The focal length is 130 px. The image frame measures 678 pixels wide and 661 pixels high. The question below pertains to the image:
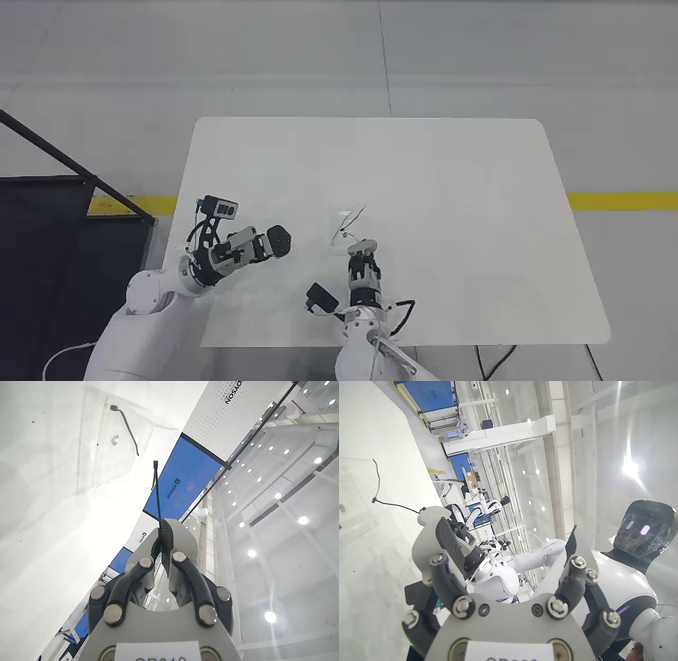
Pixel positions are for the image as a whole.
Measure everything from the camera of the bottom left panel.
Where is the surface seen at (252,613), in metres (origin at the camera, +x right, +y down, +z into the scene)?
(1.833, 2.056, 2.690)

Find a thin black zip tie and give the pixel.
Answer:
(156, 495)

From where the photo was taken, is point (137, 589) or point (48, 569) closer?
point (137, 589)

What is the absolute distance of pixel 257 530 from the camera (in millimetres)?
3438

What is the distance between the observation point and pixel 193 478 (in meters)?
1.993

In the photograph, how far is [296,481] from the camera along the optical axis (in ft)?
9.713

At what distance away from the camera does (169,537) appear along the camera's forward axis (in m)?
0.103

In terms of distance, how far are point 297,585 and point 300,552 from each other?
24.48 inches

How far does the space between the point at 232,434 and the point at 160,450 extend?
1.937m

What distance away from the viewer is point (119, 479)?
0.218 m

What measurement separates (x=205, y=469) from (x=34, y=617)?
6.772 feet

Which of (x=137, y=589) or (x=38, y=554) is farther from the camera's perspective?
(x=38, y=554)

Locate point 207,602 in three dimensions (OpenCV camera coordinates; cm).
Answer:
(1.8, 4.1, 6.2)

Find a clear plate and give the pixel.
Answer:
(100, 460)

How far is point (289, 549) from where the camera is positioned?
257.3 centimetres

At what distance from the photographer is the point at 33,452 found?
74 mm

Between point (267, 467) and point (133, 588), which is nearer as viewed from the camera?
point (133, 588)

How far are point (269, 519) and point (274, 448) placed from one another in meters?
2.674

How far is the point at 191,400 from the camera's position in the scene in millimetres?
299
